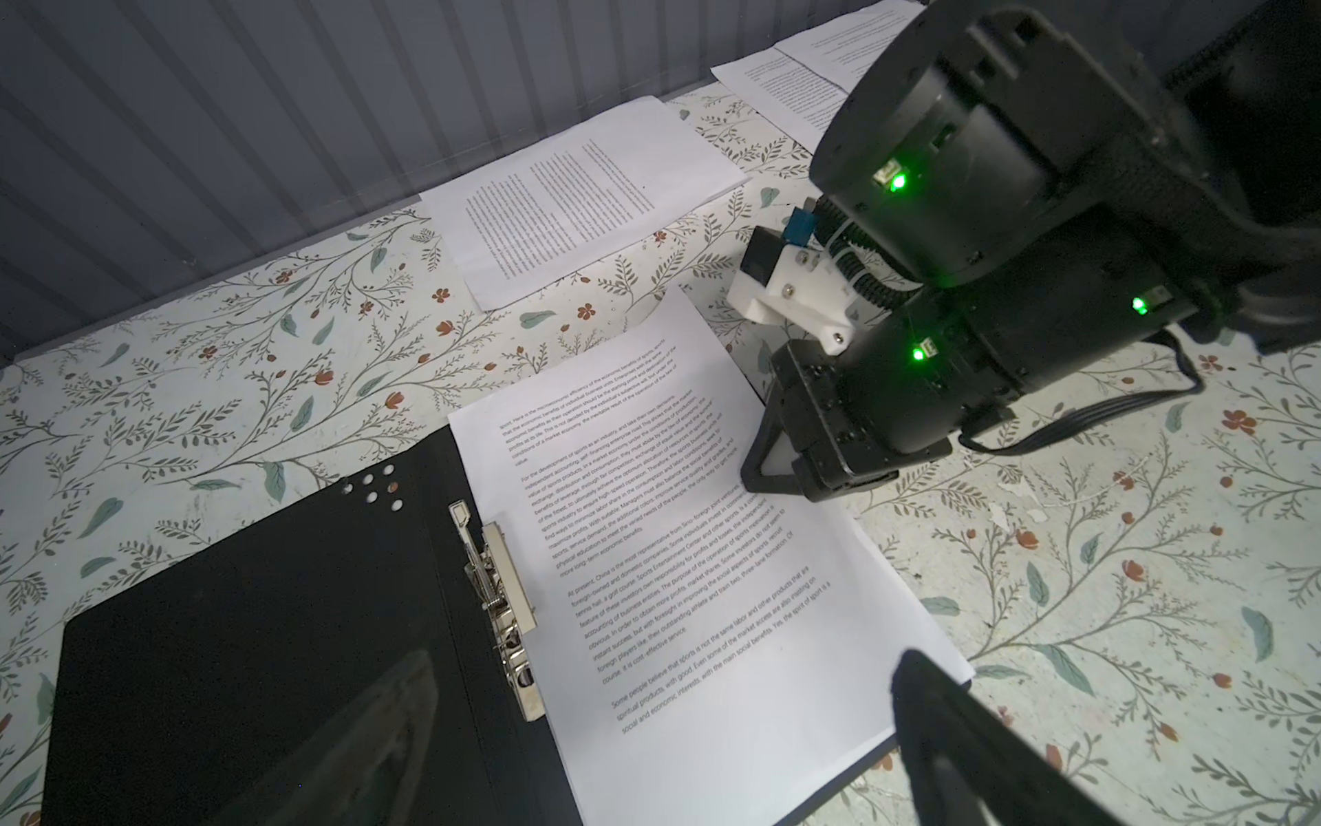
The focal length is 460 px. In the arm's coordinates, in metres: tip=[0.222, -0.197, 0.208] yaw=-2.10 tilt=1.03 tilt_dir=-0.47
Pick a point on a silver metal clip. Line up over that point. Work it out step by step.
Silver metal clip: pixel (488, 569)
Where the gripper would land: (687, 710)
Gap right in the image ≈ -0.124 m
Gap up in the image ≈ 0.073 m
Image right, in the arm's axes = (cos(yaw), sin(yaw)) = (cos(-2.10), sin(-2.10)) = (-0.505, -0.863)
Image up, in the arm's axes = (-sin(yaw), cos(yaw)) = (0.863, -0.505)
Move = gap right × image right + gap up × image up = -0.124 × (-0.505, -0.863) + 0.073 × (0.863, -0.505) = (0.126, 0.070) m
New position = tip + move = (0.222, -0.197) + (0.126, 0.070) = (0.348, -0.127) m
Distance to move = √(0.126² + 0.070²) = 0.144 m
Lined up to begin with (within 0.02 m)? 0.144 ≥ 0.02, so no
